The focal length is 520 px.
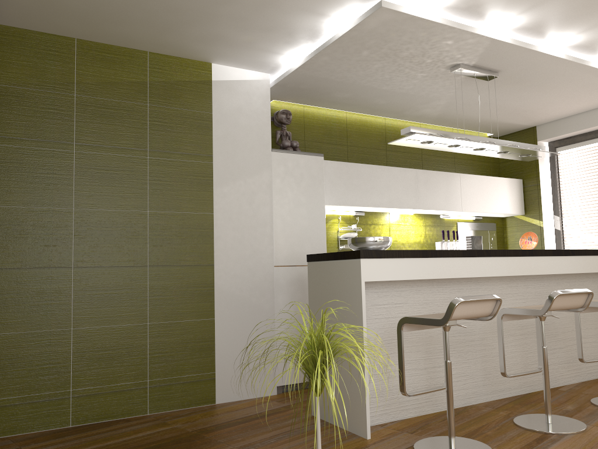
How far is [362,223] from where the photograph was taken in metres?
5.49

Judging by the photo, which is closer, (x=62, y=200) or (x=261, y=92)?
(x=62, y=200)

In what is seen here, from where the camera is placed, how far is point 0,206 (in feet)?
11.3

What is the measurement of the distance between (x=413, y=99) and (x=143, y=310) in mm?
3194

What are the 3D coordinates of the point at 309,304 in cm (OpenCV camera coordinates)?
(8, 58, 372)

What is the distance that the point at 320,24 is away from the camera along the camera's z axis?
367 cm

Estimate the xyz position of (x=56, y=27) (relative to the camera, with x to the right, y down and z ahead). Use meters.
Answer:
(-1.69, -1.37, 3.61)

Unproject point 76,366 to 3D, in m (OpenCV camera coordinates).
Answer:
(-1.54, 0.98, 3.58)

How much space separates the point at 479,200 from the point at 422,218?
26.8 inches

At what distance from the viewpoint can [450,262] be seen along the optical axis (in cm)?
357

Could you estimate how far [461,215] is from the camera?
6169mm

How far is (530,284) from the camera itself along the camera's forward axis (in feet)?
14.0

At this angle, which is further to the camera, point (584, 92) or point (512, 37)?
point (584, 92)

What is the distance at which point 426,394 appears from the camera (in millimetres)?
3619

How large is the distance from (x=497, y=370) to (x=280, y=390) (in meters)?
1.74

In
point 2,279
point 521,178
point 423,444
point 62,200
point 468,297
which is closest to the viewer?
point 468,297

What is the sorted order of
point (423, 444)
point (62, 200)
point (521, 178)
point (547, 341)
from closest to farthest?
point (423, 444) < point (62, 200) < point (547, 341) < point (521, 178)

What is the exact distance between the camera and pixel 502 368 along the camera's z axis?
338cm

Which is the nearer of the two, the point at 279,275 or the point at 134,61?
the point at 134,61

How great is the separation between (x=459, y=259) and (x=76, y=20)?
3099 mm

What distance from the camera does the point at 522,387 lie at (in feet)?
13.5

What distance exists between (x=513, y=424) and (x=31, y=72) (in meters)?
4.01

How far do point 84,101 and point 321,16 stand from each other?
1812 mm
